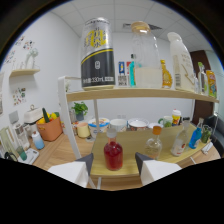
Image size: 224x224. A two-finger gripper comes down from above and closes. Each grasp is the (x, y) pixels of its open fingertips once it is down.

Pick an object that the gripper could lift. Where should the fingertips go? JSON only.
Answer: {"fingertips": [[98, 147], [126, 142]]}

